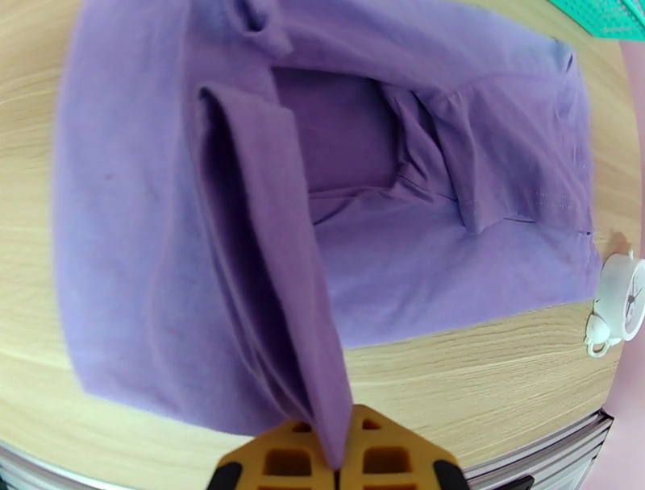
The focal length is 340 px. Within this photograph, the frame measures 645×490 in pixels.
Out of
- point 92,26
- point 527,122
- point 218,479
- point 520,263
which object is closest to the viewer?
point 218,479

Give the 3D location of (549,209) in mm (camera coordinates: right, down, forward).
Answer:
(146, -30, 189)

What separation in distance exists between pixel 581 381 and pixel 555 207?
0.737 feet

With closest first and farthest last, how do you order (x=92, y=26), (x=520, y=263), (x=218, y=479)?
(x=218, y=479), (x=92, y=26), (x=520, y=263)

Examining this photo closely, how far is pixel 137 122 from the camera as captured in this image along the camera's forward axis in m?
0.14

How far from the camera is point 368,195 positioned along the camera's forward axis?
0.18 meters

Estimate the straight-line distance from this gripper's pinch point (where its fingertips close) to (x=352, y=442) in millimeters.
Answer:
22

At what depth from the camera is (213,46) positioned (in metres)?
0.14

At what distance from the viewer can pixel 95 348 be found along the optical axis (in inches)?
6.07

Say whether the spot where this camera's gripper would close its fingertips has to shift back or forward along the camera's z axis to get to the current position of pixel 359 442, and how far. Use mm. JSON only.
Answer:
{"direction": "back", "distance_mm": 21}

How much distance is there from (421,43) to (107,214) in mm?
205

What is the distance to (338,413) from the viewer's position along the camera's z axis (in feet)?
0.23

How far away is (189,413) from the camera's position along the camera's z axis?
166mm

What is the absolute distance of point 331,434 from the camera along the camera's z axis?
67 mm

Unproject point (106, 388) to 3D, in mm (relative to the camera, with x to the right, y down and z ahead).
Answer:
(-138, 82, 159)

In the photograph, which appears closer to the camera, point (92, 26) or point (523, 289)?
point (92, 26)

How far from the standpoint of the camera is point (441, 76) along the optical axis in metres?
0.17

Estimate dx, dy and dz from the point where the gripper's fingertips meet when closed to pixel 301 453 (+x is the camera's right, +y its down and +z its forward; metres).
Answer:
(-0.009, -0.004, -0.023)

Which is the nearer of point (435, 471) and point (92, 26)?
point (435, 471)

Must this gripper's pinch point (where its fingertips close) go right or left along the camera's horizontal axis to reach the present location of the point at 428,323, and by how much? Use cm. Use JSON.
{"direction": "right", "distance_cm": 5.7}

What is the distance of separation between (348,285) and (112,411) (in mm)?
174

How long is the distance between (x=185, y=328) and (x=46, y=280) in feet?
0.34

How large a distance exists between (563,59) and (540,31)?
0.04 meters

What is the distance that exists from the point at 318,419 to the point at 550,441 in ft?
1.20

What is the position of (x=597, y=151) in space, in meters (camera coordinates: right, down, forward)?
(0.261, -0.102, 0.237)

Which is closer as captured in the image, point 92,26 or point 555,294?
point 92,26

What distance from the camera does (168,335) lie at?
0.506 ft
